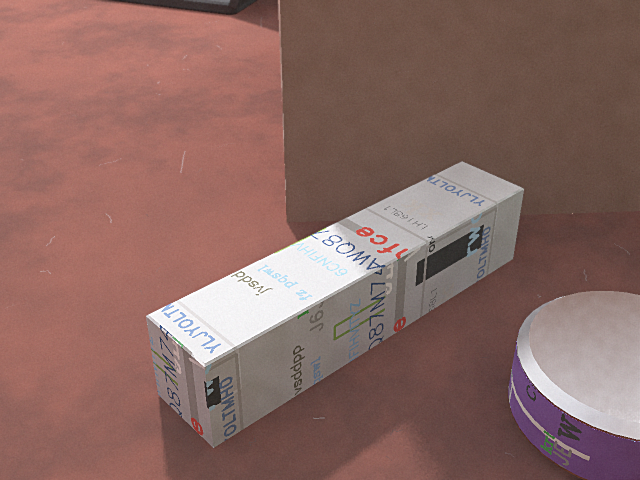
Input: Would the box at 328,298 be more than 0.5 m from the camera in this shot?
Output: No.
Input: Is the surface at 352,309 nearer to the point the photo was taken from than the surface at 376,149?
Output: Yes.
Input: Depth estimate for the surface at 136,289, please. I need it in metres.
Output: 0.397 m.
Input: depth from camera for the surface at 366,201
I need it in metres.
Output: 0.445 m.
